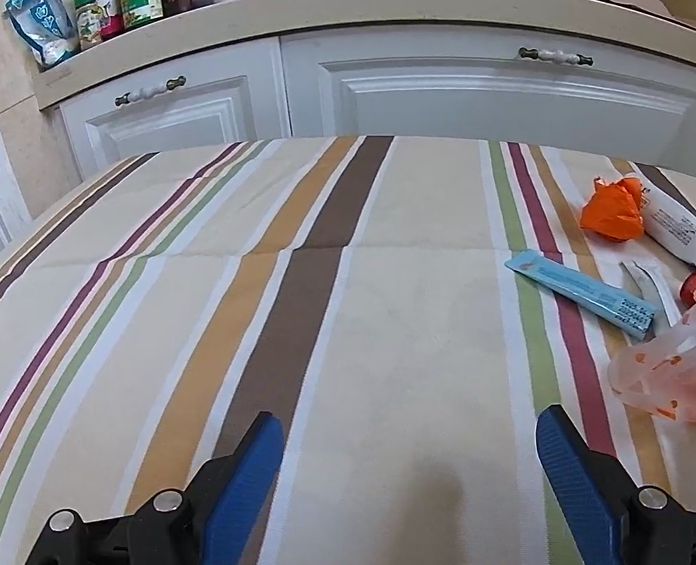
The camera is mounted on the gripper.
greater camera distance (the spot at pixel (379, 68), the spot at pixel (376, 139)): the spot at pixel (379, 68)
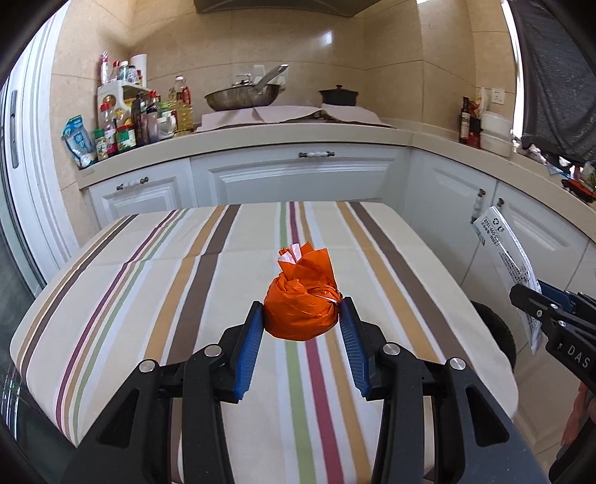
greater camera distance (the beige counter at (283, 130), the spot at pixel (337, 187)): the spot at pixel (337, 187)
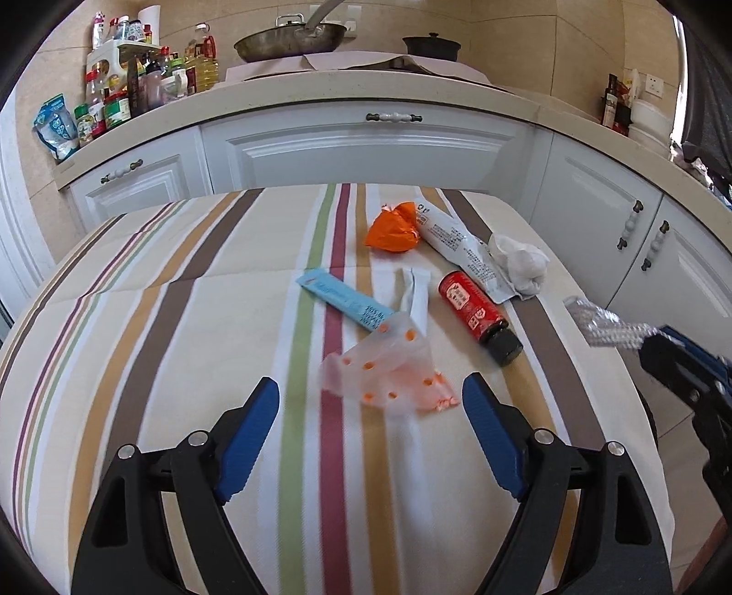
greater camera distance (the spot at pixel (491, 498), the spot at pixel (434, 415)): the spot at pixel (434, 415)
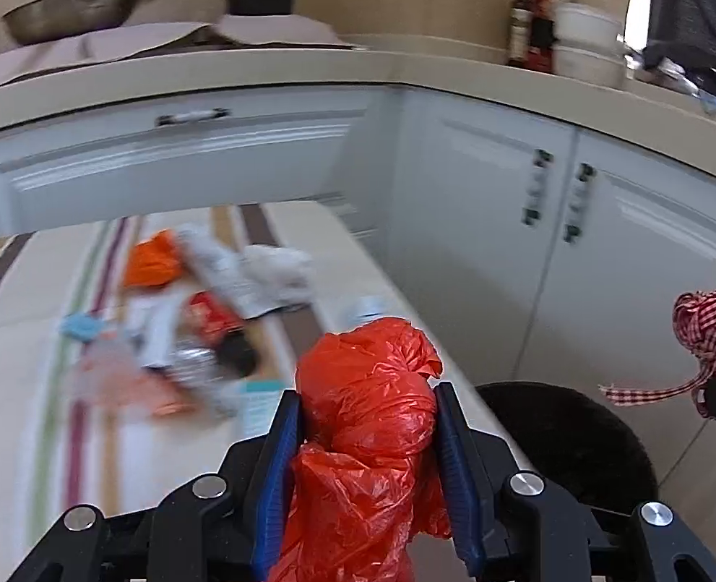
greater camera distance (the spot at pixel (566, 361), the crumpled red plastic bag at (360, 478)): the spot at pixel (566, 361)
